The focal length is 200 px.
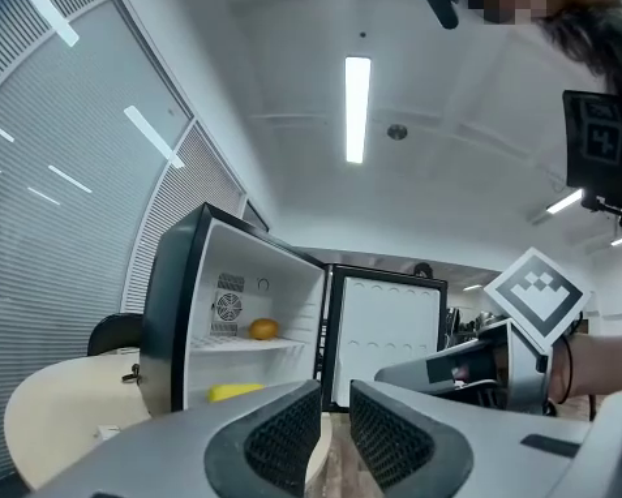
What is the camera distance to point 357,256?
314.8 centimetres

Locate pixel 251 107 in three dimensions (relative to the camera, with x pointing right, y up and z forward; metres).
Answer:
(-0.767, 1.773, 2.238)

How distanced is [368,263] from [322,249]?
0.92 m

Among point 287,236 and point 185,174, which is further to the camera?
point 287,236

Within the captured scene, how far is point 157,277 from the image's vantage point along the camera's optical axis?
1.421 ft

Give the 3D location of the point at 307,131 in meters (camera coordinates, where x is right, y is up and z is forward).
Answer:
(-0.084, 1.733, 2.753)

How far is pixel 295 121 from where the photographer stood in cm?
263.5

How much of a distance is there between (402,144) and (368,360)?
313.8 centimetres

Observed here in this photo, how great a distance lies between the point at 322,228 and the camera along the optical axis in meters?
3.20

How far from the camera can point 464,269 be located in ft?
9.29

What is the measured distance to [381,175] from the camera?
3.30 m

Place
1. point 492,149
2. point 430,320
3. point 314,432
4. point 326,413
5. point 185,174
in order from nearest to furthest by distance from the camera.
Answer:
point 314,432 < point 326,413 < point 430,320 < point 185,174 < point 492,149

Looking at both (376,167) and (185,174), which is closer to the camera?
(185,174)

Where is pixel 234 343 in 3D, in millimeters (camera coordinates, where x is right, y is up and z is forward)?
(-195, -226, 438)

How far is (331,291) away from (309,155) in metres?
3.10

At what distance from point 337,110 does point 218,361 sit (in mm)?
2926

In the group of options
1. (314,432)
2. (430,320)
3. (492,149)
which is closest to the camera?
(314,432)

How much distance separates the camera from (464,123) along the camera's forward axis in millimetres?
2070

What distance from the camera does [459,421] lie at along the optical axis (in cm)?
4.2

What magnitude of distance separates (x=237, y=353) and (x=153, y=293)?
0.30 metres

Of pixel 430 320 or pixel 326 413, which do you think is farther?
pixel 430 320

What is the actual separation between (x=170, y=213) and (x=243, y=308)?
121.8 centimetres

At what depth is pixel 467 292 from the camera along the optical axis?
3.51 metres
